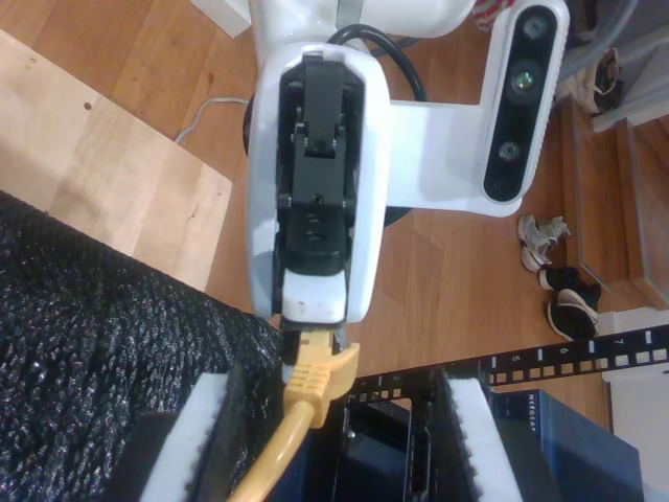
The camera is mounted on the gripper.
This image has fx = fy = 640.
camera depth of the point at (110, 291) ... 20.0 inches
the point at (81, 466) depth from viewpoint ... 18.3 inches
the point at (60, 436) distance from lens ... 18.1 inches
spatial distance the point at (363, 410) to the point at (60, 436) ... 13.7 inches
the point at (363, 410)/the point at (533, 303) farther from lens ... The point at (533, 303)
